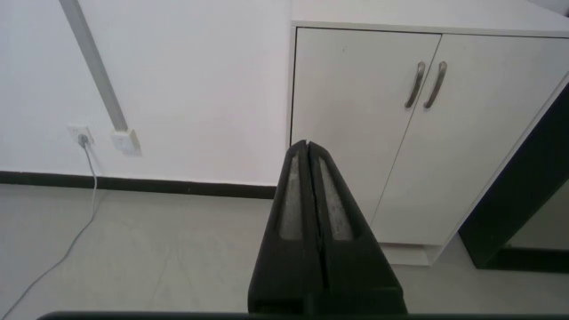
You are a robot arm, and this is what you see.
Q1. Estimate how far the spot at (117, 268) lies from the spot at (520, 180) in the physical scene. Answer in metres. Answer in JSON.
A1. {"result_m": 1.115}

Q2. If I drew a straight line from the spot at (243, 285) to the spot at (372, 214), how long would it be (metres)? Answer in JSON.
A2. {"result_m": 0.407}

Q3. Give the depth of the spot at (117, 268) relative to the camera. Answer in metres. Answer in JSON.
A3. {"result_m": 0.865}

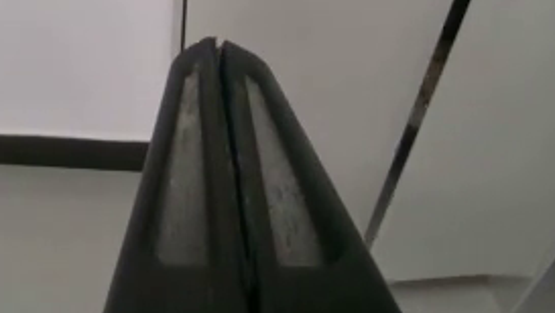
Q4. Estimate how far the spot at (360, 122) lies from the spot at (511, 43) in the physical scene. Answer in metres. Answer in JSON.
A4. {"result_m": 0.147}

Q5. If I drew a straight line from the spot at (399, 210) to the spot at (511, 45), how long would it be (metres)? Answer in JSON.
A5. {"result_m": 0.235}

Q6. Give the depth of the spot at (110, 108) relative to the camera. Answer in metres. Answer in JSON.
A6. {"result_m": 0.956}

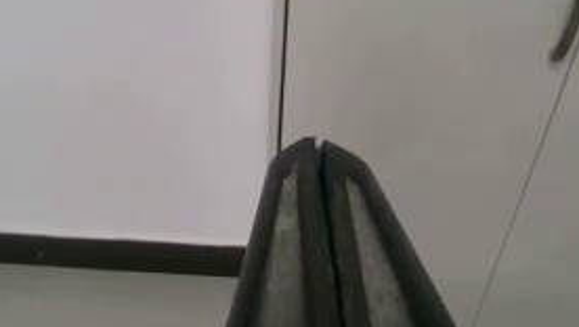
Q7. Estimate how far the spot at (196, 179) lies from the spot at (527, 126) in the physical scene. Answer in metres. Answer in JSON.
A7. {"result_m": 0.492}

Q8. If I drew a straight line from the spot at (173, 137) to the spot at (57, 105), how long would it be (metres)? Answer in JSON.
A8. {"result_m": 0.149}

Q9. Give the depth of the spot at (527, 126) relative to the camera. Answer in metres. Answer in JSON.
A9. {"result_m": 0.571}

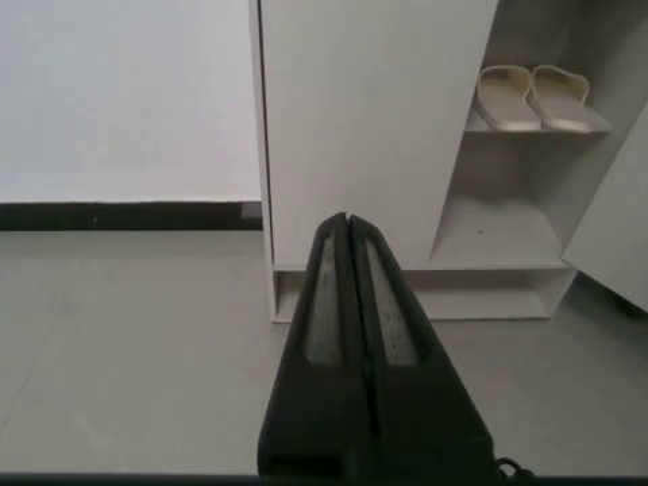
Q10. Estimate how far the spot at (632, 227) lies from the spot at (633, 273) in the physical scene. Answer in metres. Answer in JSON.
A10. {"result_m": 0.063}

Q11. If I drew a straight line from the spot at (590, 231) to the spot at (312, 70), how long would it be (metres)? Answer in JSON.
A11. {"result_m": 0.427}

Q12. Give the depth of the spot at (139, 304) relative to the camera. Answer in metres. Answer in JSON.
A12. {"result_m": 0.722}

